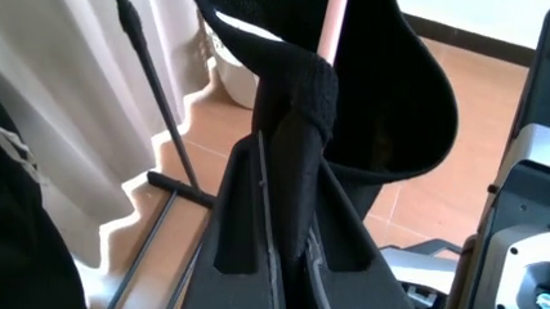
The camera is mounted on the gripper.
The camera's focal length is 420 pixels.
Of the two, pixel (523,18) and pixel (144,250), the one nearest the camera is pixel (144,250).
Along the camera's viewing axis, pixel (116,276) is 125 centimetres out.
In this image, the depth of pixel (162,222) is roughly 134 centimetres.
